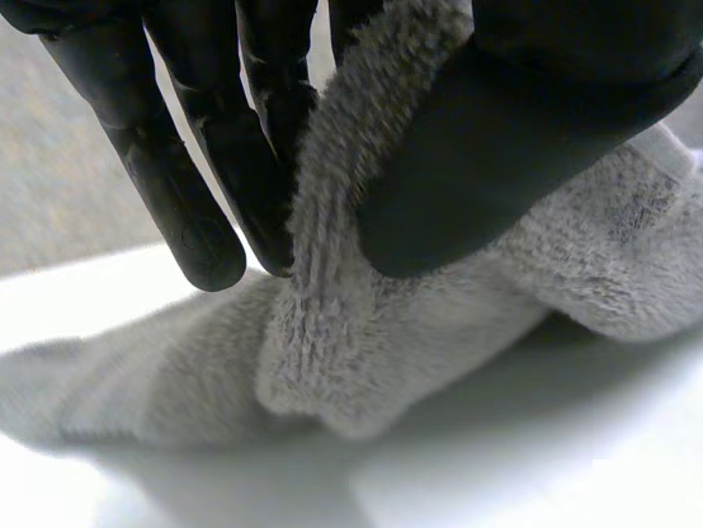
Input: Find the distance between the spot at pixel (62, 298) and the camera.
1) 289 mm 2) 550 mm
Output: 2)
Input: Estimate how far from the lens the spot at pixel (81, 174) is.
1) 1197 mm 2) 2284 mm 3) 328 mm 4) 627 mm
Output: 4)
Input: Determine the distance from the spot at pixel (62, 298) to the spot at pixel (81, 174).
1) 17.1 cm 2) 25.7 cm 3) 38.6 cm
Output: 1)
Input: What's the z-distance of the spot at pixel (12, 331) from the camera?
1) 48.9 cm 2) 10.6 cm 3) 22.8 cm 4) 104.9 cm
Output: 1)
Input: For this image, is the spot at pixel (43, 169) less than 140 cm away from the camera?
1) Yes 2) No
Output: 1)
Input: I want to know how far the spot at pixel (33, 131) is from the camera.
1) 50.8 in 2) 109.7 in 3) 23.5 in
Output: 3)
